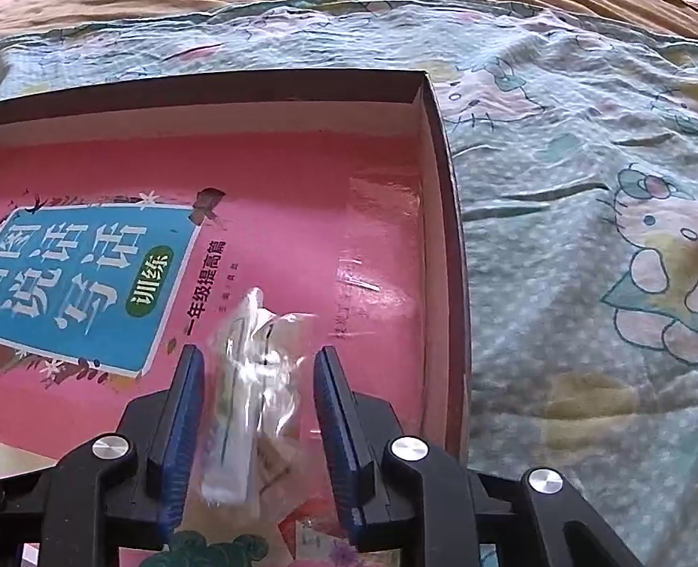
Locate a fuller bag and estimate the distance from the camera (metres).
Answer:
[254, 414], 0.107 metres

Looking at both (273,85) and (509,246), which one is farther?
(273,85)

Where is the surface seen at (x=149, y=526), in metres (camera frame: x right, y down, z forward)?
(-0.028, 0.038, 0.059)

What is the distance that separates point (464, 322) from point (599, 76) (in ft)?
0.88

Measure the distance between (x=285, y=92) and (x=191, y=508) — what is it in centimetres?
19.0

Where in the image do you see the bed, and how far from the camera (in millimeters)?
[638, 173], 203 millimeters

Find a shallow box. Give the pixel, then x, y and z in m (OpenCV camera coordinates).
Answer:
(442,233), at (0.032, -0.016, 0.156)

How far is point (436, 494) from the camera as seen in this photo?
0.07 meters

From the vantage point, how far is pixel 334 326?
0.16 m

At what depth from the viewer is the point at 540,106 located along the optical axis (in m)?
0.24

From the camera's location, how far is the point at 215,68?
0.29 meters

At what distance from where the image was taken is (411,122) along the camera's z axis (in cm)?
21.7

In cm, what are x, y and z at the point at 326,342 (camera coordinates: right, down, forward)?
(-0.7, 2.0, 15.6)

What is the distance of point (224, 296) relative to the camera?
16.8 centimetres

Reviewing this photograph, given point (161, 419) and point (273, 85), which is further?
point (273, 85)

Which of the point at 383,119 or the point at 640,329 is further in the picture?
the point at 383,119

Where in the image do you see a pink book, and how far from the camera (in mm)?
(128,233), 186 mm

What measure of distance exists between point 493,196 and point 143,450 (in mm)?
177

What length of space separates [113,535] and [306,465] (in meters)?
0.06

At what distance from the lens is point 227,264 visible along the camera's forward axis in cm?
17.7

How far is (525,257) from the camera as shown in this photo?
178 millimetres
